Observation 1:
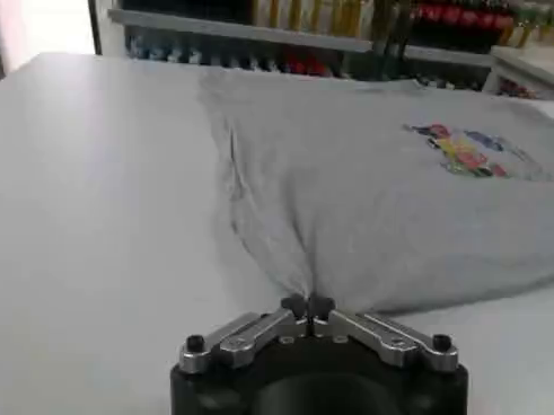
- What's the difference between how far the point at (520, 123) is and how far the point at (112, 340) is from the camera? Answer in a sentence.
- Relative to the point at (112, 340), the point at (520, 123) is further back by 385 millimetres.
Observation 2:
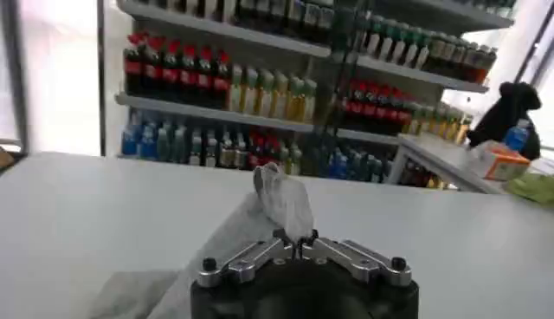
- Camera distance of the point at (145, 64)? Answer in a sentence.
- The estimated depth of the point at (145, 64) from the camera is 1180 millimetres.
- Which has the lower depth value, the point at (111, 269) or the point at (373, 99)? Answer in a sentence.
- Between the point at (373, 99) and the point at (111, 269), the nearer to the camera turns out to be the point at (111, 269).
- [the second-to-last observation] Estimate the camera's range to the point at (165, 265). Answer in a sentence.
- The distance between the camera and the point at (165, 265) comes out to 246 millimetres.
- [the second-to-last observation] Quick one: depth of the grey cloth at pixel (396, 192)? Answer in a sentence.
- Looking through the camera, the grey cloth at pixel (396, 192) is about 348 millimetres away.
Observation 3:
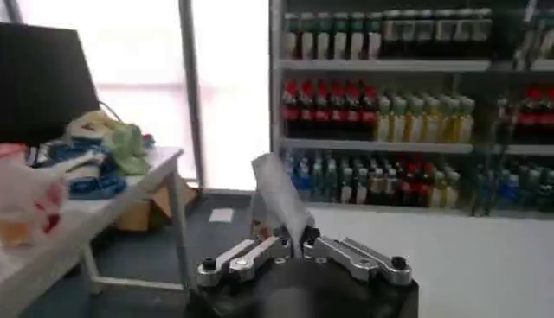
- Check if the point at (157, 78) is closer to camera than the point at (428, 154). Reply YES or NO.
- NO
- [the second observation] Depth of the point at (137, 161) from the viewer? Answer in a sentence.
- The camera sees the point at (137, 161) at a depth of 558 millimetres.
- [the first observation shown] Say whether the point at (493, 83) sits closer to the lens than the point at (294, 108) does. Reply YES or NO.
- NO
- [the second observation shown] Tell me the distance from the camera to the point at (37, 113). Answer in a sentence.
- Measured from the camera, the point at (37, 113) is 1704 millimetres away.
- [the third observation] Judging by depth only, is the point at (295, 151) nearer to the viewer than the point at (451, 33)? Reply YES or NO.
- NO
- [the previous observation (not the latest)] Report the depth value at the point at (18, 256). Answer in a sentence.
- The distance between the lens and the point at (18, 256) is 306 millimetres.
